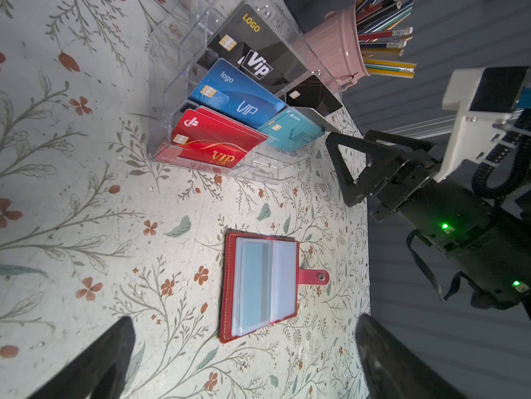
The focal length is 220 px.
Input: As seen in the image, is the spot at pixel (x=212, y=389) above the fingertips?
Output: No.
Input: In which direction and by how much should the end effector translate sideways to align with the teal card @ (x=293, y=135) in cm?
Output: Approximately 6.4 cm to the right.
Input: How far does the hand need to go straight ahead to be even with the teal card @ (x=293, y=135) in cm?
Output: Looks like 20.9 cm.
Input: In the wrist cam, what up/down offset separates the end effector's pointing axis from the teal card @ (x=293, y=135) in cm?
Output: 3.3 cm up relative to the gripper axis.
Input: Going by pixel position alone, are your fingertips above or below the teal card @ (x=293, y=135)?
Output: In the picture, the fingertips are below the teal card @ (x=293, y=135).
